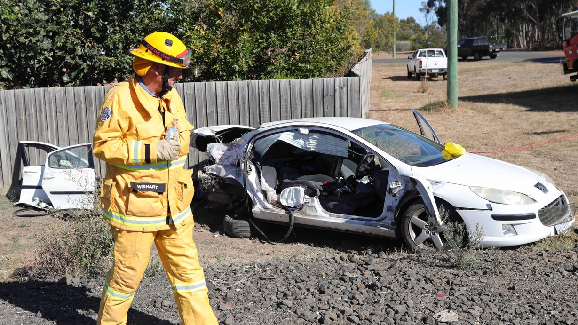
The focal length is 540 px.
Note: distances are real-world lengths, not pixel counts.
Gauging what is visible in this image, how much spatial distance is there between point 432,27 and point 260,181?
73.5 m

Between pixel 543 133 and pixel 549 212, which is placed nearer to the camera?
pixel 549 212

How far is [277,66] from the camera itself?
10.7 metres

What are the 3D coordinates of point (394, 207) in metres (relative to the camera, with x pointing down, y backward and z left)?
(0.46, -5.62, -1.09)

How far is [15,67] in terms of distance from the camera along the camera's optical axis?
1025 centimetres

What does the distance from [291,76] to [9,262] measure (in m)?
6.48

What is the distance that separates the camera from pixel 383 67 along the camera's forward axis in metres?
37.7

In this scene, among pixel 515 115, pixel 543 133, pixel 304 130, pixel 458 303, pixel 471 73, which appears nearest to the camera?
pixel 458 303

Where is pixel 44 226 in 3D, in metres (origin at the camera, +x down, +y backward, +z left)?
(0.87, -7.40, 3.32)

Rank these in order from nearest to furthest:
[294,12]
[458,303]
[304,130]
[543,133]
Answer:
[458,303], [304,130], [294,12], [543,133]

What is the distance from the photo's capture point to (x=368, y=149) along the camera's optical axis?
5881 mm

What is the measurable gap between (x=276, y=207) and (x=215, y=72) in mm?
5220

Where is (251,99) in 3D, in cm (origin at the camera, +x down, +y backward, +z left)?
(-107, -920, 63)

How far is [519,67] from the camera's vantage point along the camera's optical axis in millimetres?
29282

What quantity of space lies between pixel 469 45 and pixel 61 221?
3679 centimetres

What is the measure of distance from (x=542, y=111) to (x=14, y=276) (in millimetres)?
14489

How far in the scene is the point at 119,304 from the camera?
3434mm

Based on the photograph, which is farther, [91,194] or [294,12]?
[294,12]

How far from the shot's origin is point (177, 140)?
3.41m

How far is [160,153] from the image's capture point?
10.8ft

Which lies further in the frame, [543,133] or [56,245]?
[543,133]

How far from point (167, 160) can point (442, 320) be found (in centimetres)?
216

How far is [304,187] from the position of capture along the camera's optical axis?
618 centimetres
